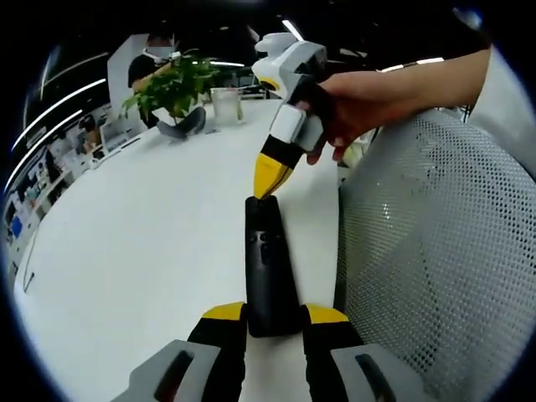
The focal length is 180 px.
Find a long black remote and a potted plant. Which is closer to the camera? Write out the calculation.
Long black remote: pixel (270, 286), depth ≈ 11.7 cm
Potted plant: pixel (176, 90), depth ≈ 39.6 cm
Comparison: 11.7 < 39.6
Closer: long black remote
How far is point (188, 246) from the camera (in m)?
0.171
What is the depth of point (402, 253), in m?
0.109
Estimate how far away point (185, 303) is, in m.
0.124
